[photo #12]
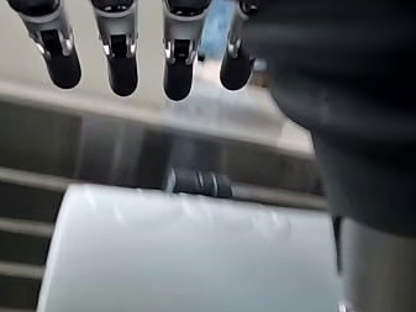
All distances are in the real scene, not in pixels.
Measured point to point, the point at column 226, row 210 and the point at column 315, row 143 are 84 mm apart.
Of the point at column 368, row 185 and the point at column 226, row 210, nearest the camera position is the point at column 368, row 185.
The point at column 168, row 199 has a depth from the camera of 148 mm.
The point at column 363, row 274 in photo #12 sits 77 mm from the camera.
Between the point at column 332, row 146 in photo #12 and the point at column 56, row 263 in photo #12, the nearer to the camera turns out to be the point at column 332, row 146 in photo #12.
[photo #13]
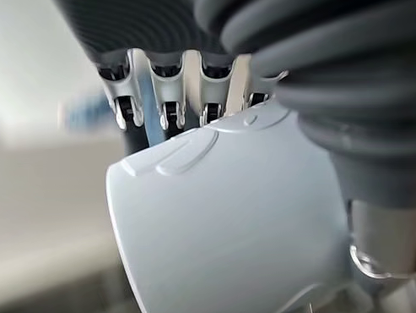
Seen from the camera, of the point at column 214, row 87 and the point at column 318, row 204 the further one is the point at column 214, row 87.
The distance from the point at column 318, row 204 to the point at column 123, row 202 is 62 mm.
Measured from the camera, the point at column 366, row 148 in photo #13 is 60 mm away.
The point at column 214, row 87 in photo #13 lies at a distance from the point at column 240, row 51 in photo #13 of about 74 mm.
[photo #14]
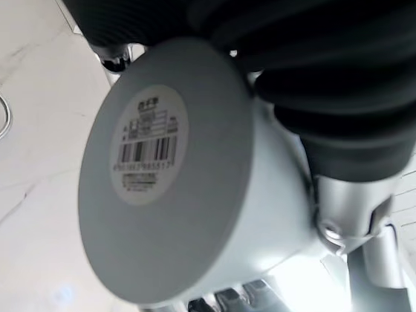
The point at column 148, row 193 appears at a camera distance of 83 mm.
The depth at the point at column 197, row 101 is 78 mm.
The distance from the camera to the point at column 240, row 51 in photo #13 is 66 mm.
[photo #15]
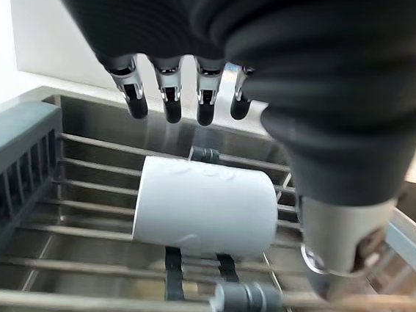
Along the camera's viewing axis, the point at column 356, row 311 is 163 mm out.
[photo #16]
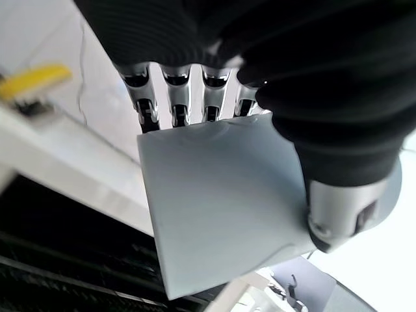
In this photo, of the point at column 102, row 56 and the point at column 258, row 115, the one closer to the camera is the point at column 258, row 115.
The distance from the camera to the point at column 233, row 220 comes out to 93 mm.
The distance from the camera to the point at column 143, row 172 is 91 mm.
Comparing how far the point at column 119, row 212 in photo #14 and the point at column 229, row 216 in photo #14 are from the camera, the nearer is the point at column 229, row 216 in photo #14.
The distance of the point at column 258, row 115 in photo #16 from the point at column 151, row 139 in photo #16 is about 61 mm.
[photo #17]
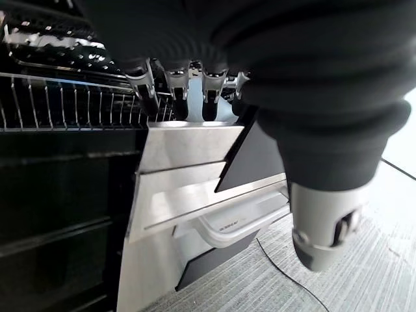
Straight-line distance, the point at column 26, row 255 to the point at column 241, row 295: 671 mm.
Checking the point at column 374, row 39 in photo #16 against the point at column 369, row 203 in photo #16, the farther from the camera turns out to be the point at column 369, row 203 in photo #16.
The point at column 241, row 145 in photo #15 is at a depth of 353 mm.
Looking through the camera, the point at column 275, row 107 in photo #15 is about 63 mm away.
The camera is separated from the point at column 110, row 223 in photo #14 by 89 mm.
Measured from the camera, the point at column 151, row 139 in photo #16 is 105 mm away.
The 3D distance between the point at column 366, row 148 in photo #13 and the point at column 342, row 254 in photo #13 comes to 39 mm.
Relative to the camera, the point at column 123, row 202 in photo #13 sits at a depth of 85 mm.
